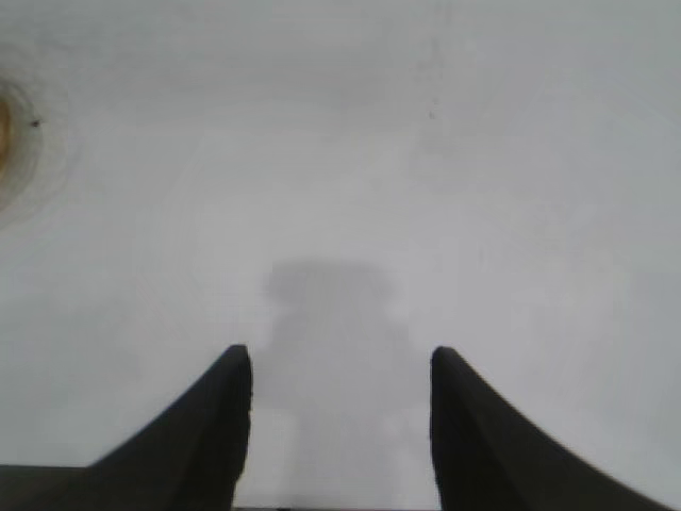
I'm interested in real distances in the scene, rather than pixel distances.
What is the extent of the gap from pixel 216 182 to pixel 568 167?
262 mm

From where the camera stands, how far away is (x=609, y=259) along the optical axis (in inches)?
15.94

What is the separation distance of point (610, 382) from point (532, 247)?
11.0cm

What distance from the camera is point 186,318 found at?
0.385 metres

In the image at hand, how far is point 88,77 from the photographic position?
40.2cm

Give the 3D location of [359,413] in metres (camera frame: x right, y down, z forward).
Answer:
(0.011, 0.119, 0.383)

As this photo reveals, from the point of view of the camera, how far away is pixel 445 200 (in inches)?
15.91

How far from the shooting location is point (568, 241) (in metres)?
0.405

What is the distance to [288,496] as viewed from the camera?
0.374 metres

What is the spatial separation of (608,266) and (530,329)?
0.075 meters

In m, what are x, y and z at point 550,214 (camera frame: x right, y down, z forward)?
(0.153, -0.022, 0.407)

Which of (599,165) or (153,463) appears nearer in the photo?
(153,463)

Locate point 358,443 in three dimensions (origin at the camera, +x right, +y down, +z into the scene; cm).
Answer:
(1.0, 13.8, 38.0)

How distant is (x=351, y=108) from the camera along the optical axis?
1.341 ft

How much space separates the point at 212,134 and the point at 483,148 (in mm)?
202

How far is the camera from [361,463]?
37.8 cm

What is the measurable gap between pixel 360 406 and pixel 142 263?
0.184 m

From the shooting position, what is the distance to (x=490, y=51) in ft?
1.372

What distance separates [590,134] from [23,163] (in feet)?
1.361

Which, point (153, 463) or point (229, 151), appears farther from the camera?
point (229, 151)

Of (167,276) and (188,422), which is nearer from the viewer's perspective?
(188,422)
